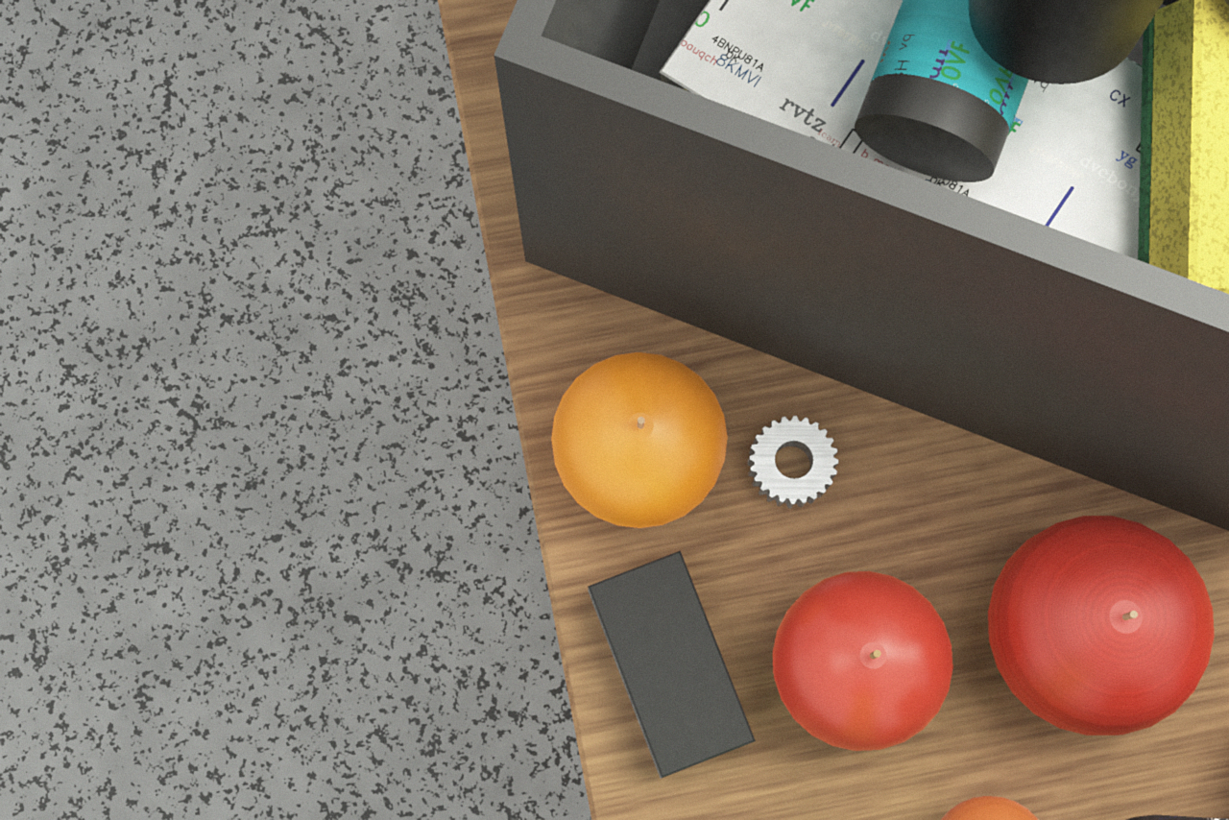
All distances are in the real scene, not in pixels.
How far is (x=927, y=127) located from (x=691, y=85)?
10.1 cm

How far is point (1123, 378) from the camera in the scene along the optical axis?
609 millimetres

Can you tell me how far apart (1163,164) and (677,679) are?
246mm

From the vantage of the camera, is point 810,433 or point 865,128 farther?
point 810,433

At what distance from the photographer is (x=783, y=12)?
2.316 feet

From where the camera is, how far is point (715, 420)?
0.704 metres

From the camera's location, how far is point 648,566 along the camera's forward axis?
717 mm

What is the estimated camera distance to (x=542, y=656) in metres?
1.617

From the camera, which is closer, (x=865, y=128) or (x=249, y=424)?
(x=865, y=128)

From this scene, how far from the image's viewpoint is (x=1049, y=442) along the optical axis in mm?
718

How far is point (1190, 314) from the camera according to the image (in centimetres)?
53.3

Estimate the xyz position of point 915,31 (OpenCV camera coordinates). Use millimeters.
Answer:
(100, -126, 651)

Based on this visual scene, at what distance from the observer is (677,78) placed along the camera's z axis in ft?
2.318

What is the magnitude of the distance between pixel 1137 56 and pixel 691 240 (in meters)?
0.238

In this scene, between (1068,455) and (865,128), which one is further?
(1068,455)

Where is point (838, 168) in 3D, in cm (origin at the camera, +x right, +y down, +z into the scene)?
(6.2, -6.6, 54.0)

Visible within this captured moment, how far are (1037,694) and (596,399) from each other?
185 mm
